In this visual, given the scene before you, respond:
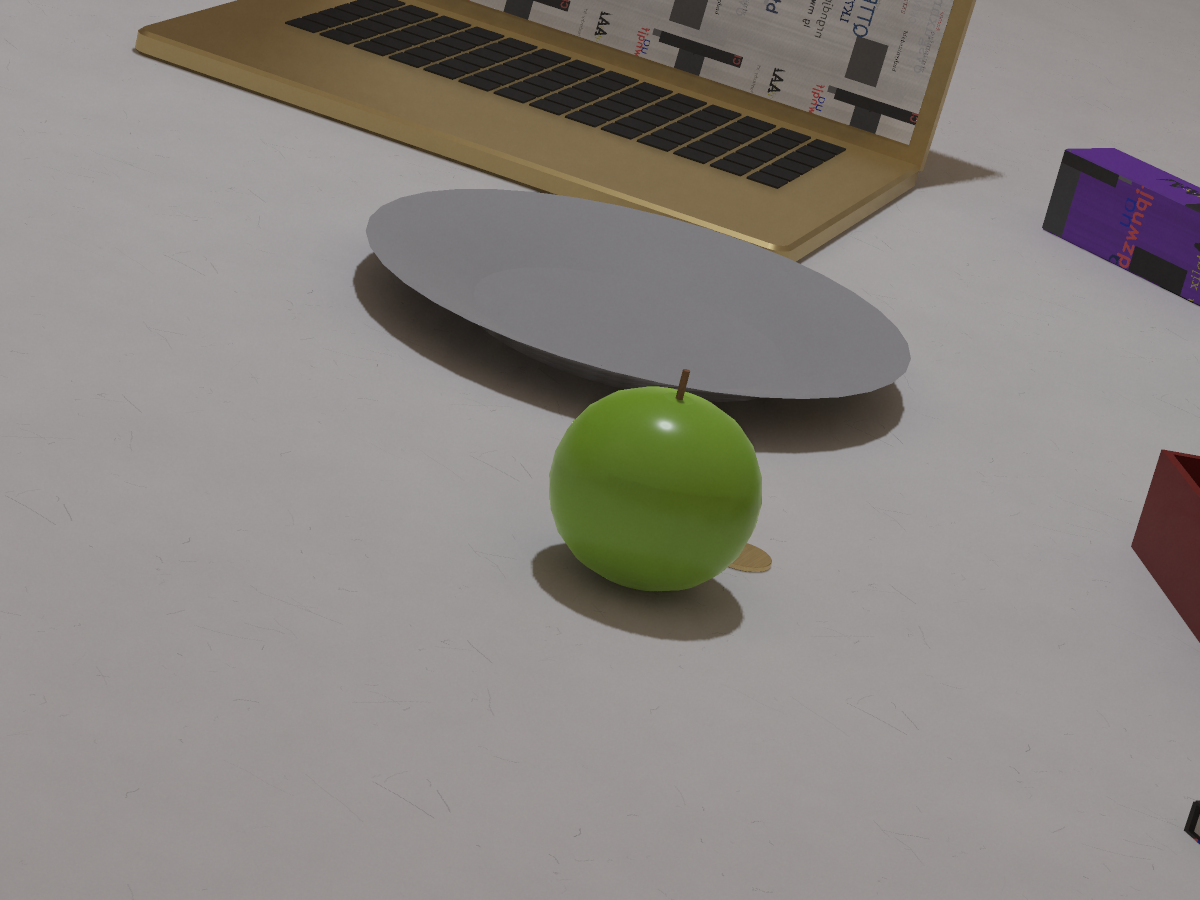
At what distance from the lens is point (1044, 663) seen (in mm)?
1188

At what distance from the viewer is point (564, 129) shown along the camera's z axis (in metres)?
1.65

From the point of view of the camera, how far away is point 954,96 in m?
1.96

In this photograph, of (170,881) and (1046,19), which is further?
(1046,19)

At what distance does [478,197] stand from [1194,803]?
512 millimetres

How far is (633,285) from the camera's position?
1.47m

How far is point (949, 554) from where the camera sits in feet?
4.16

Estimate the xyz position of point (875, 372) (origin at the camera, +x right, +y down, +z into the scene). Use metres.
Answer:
(0.110, -0.031, 1.389)

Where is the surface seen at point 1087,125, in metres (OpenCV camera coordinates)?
(0.277, -0.184, 1.974)

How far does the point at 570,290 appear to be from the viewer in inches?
56.72

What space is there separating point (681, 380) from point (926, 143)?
2.045 feet

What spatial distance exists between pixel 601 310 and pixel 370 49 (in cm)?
32.4

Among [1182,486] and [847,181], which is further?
[847,181]

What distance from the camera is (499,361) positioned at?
1.35 m

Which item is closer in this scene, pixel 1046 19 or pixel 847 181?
pixel 847 181

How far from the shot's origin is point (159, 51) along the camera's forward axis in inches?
64.23

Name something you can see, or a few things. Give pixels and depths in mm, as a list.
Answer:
- plate [637,296]: 1455 mm

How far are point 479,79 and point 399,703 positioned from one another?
705 mm
